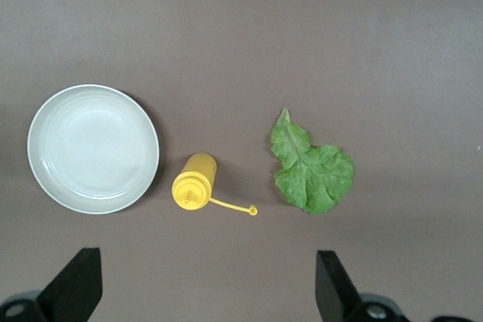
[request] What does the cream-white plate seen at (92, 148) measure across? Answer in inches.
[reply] 7.9 inches
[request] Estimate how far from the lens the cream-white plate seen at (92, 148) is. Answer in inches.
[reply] 22.4 inches
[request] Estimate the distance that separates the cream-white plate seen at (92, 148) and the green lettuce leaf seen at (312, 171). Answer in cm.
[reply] 34.2 centimeters
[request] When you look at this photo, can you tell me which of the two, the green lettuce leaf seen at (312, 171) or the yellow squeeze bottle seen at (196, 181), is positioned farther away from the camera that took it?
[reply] the green lettuce leaf
